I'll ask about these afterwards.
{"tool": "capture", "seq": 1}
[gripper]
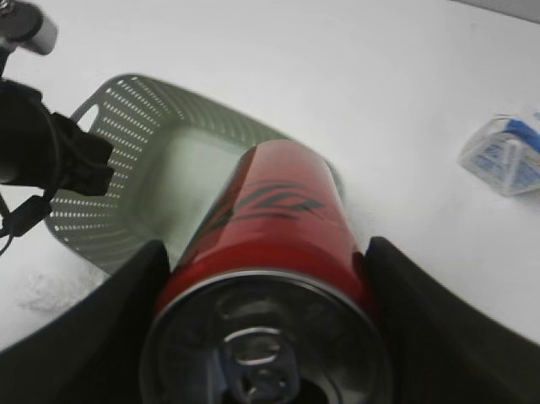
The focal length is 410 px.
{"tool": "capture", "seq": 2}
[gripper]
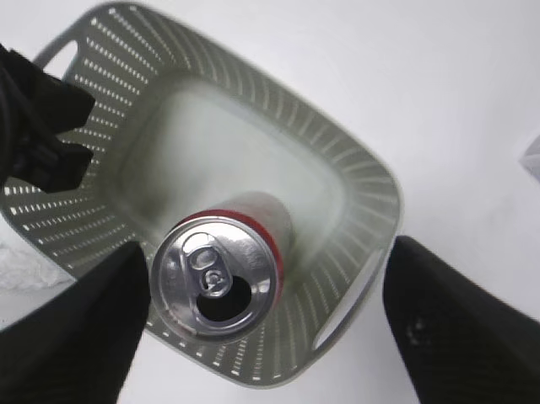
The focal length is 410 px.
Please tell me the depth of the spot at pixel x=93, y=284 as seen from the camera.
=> 3.6 inches.
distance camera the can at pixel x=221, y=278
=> 6.5 inches.
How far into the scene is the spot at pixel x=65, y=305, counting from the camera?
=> 3.3 inches.
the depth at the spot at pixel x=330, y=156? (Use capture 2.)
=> 13.7 inches.
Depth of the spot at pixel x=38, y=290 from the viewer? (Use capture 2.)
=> 15.1 inches.
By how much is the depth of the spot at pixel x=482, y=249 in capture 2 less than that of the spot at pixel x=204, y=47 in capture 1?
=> 4.7 inches.
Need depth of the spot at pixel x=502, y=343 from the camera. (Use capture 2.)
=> 2.8 inches.
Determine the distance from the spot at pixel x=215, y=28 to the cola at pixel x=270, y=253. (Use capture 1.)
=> 17.3 inches.
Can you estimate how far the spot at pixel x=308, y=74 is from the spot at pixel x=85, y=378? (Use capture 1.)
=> 17.0 inches.
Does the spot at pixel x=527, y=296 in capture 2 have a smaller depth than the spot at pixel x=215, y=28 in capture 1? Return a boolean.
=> True
